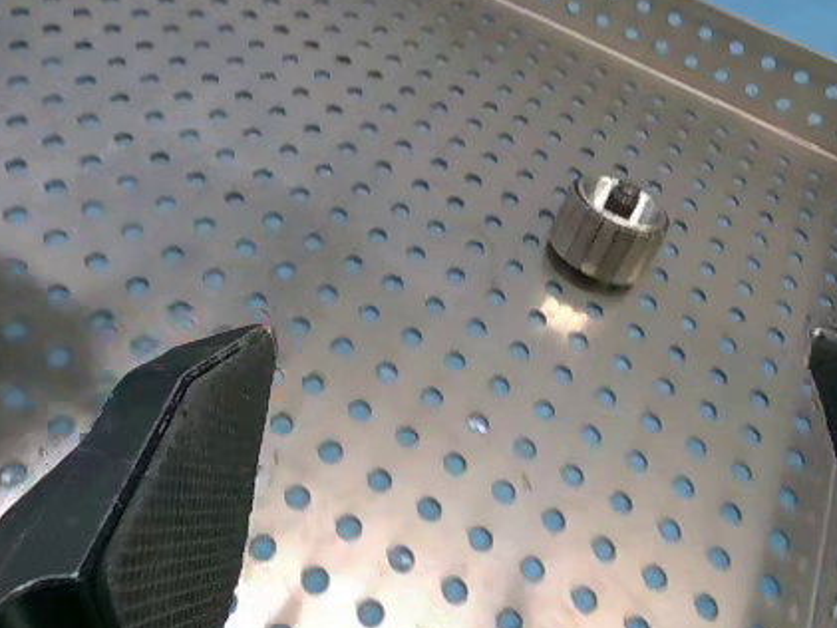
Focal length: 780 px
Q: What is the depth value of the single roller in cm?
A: 25
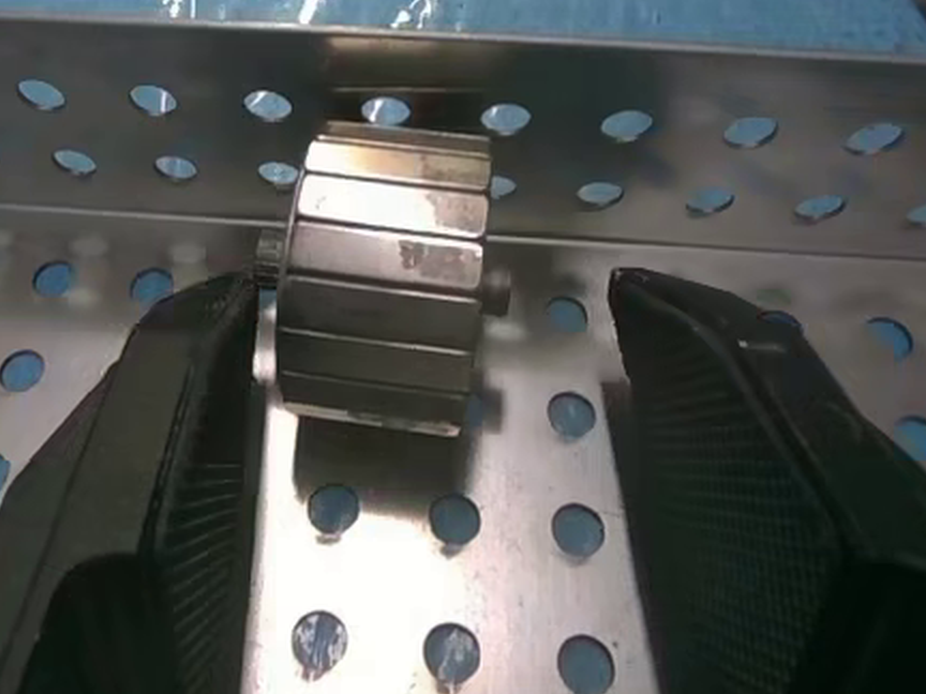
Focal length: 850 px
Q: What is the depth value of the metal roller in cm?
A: 9
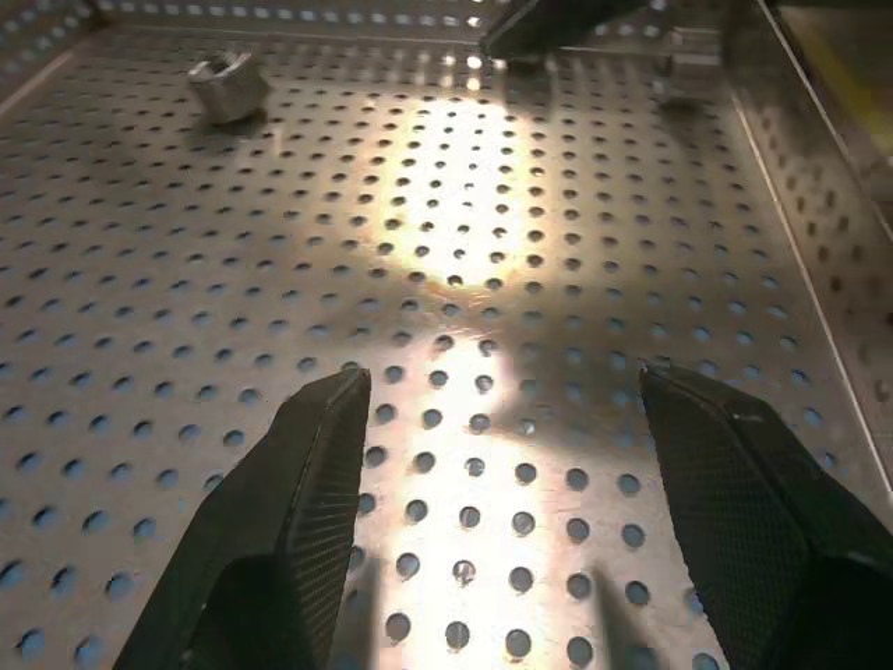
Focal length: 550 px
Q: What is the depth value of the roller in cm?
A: 28
